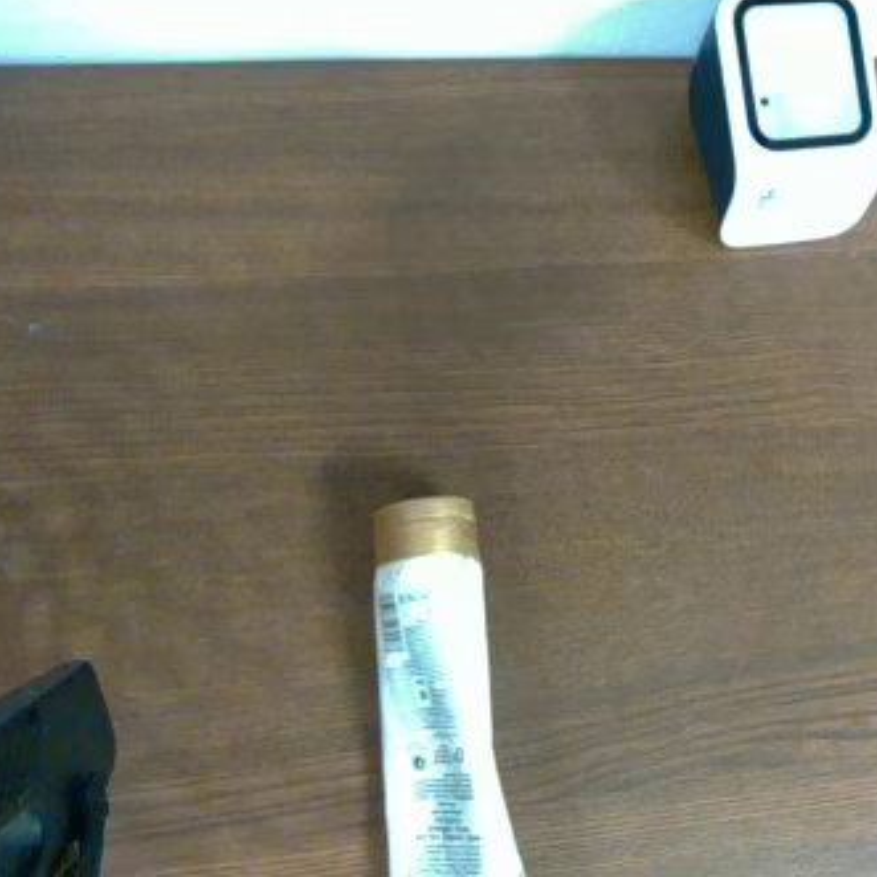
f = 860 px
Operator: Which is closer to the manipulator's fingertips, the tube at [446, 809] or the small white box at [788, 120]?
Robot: the tube
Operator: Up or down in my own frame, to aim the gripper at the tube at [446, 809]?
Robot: down
